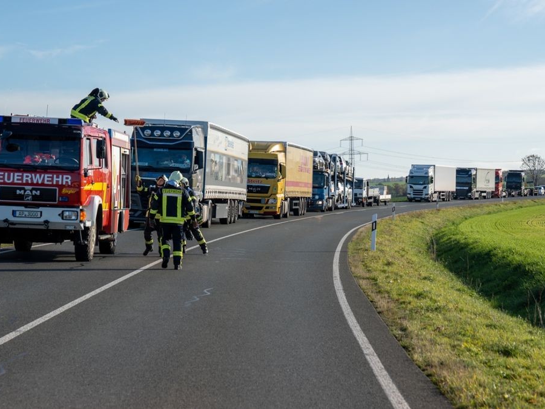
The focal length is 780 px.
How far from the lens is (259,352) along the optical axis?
308 inches

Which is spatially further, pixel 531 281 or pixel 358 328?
pixel 531 281

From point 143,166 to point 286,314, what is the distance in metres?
18.1

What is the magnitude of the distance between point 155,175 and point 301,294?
15.9m

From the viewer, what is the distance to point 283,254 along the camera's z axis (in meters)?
19.8

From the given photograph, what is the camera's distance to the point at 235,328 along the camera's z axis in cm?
916

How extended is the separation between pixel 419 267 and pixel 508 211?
142 feet

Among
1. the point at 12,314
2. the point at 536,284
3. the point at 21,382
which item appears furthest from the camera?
the point at 536,284

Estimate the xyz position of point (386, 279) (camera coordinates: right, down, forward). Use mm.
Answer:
(2253, 1478, 15417)

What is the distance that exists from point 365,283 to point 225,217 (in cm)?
1920

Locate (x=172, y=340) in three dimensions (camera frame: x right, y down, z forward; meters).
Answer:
(-1.07, 1.45, 8.30)

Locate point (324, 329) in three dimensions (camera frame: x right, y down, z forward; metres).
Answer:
(0.62, 1.51, 9.37)

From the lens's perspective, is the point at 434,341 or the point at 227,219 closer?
the point at 434,341

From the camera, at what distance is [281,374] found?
6.94 meters

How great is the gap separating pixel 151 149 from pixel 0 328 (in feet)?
63.9

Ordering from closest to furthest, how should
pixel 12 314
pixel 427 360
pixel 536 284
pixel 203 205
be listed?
pixel 427 360
pixel 12 314
pixel 536 284
pixel 203 205

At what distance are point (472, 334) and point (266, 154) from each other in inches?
1195

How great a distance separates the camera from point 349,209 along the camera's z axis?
61040mm

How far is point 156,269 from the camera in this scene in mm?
15295

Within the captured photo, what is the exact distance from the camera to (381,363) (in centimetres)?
760

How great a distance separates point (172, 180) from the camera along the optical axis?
50.3ft

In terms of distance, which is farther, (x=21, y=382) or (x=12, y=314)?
(x=12, y=314)

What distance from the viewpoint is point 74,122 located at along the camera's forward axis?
1543cm
